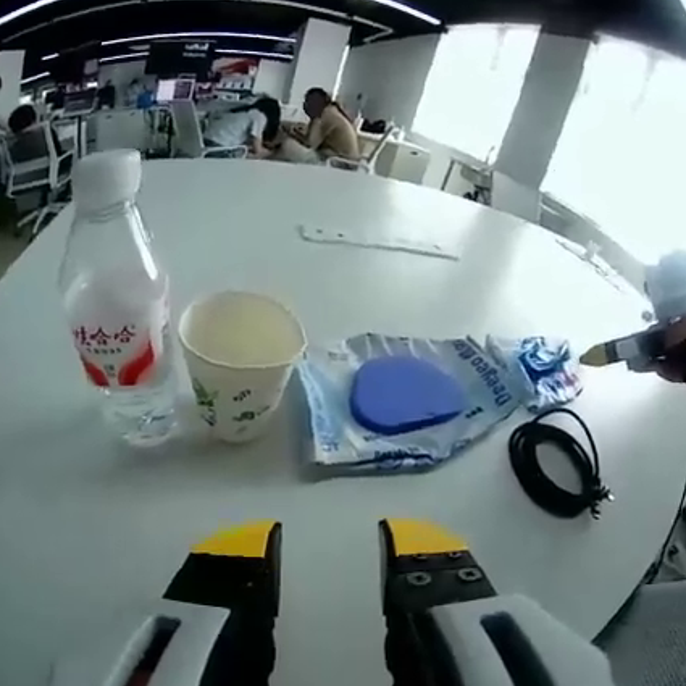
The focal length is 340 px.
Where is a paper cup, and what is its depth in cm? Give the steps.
Pixel: (244, 343)
Edge pixels: (229, 292), (266, 424)
Apparent size = sqrt((266 - 229)^2 + (424 - 292)^2) = 137 px
Real size ≈ 8.6 cm
Distance from the camera = focal length * real size / apparent size = 340 * 8.6 / 137 = 21.3 cm
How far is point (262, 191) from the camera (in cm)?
61.7
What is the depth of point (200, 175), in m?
0.653
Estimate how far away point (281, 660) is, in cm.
12.9
